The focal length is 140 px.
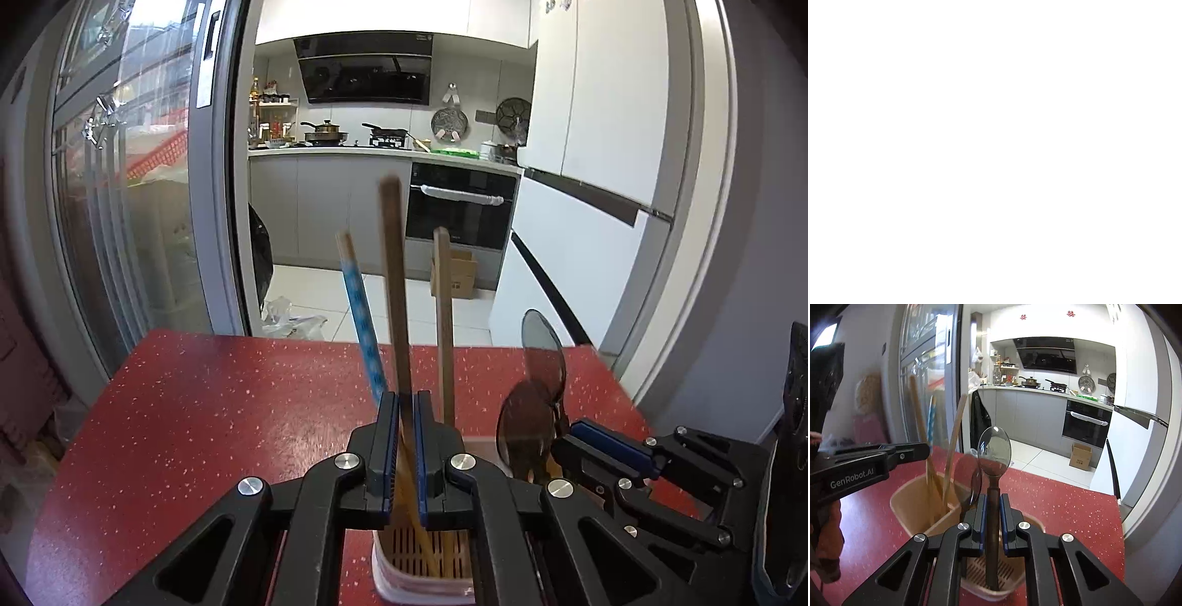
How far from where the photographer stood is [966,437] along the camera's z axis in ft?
1.877

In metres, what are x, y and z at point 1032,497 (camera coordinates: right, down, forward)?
(0.095, 0.082, 0.325)

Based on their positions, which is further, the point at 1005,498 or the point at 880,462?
the point at 1005,498

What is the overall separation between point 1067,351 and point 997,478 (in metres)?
2.252

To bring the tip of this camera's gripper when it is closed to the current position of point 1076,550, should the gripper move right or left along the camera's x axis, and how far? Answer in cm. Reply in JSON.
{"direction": "right", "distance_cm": 4.1}

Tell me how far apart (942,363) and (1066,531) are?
2.247 feet

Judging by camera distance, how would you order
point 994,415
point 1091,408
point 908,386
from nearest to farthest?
point 908,386, point 1091,408, point 994,415

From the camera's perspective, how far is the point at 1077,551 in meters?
0.053

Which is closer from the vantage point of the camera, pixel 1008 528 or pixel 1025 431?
pixel 1008 528

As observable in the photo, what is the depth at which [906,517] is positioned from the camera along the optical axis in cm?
13.2

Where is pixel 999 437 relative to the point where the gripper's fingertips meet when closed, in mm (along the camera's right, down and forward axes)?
(6, -60, 6)

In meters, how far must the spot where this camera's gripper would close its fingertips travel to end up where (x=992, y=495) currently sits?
0.018

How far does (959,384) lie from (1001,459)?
1.434 ft

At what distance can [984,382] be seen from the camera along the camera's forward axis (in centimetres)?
203.4

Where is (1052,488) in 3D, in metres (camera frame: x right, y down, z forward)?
(0.159, 0.069, 0.349)

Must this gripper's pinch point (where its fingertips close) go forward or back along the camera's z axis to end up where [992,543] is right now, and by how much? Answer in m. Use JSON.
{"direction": "back", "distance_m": 0.036}

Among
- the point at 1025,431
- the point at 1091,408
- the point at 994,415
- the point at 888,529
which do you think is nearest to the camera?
the point at 888,529

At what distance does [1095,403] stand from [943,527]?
67.85 inches

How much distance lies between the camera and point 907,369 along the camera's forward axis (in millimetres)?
649

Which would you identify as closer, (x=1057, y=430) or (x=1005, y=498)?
(x=1005, y=498)

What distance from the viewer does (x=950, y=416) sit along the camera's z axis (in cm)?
51.2

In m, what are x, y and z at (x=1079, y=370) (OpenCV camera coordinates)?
(1.252, -1.318, 1.449)

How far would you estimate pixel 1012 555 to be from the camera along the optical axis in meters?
0.067

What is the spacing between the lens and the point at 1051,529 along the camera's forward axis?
0.240 meters

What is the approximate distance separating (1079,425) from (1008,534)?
173.1 cm

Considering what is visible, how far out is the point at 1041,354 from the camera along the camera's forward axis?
1.641m

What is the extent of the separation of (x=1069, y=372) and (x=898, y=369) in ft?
6.839
